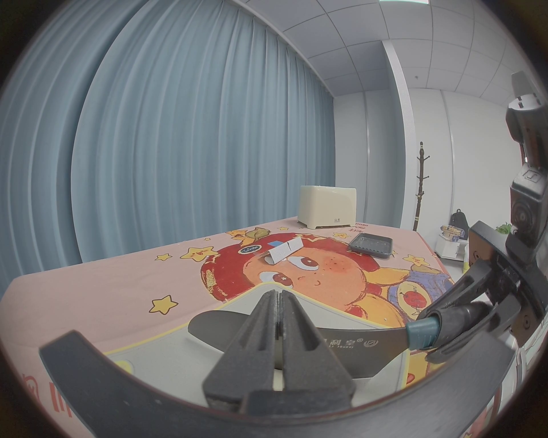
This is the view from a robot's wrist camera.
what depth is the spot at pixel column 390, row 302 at 15.2 cm
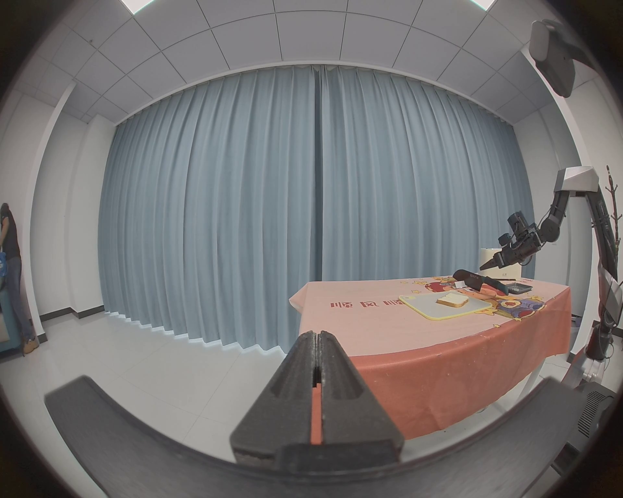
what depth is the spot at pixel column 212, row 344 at 133.8 cm
